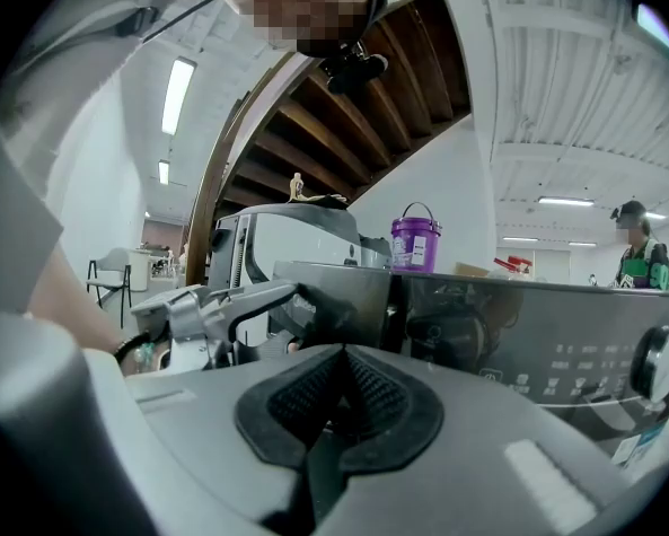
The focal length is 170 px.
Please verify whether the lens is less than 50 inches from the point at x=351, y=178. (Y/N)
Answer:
N
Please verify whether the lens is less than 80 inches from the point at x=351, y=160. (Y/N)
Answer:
Y
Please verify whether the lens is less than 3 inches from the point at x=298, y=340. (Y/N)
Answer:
N
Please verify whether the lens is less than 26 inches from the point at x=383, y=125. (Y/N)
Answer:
N
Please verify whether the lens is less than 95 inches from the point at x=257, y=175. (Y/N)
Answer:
Y
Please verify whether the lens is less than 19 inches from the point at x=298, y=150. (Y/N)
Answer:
N
